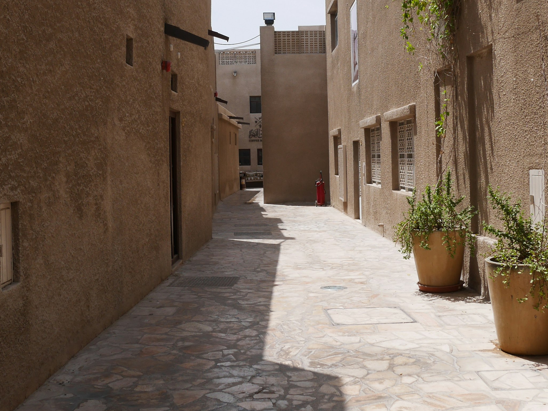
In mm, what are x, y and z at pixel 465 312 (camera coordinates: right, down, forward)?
(2041, 1132, 7130)

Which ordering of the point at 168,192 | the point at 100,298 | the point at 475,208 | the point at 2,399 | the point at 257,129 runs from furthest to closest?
the point at 257,129, the point at 168,192, the point at 475,208, the point at 100,298, the point at 2,399

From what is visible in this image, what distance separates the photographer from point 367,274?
31.7 ft

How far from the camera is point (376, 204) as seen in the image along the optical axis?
14528 millimetres

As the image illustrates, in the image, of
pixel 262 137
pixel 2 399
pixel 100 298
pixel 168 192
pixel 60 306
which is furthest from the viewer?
pixel 262 137

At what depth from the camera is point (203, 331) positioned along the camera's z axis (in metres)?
6.64

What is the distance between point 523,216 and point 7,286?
4486 mm

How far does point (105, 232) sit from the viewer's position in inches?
265

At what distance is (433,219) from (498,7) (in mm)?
2626

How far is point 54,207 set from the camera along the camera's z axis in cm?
542

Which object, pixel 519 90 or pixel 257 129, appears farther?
pixel 257 129

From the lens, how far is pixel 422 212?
26.7 feet

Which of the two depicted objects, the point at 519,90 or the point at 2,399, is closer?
the point at 2,399

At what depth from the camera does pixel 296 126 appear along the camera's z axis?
24.7 metres

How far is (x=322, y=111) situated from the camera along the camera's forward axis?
24766 mm

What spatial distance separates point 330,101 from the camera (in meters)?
21.5

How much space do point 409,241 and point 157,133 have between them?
3.60m

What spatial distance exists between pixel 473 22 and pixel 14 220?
5350mm

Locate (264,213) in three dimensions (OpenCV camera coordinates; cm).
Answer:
(-28, 24, 2054)

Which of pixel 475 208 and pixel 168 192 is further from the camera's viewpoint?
pixel 168 192

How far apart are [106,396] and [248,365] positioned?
1.19 meters

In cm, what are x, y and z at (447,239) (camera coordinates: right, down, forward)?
(206, 40, 792)

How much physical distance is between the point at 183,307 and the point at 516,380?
3963 mm
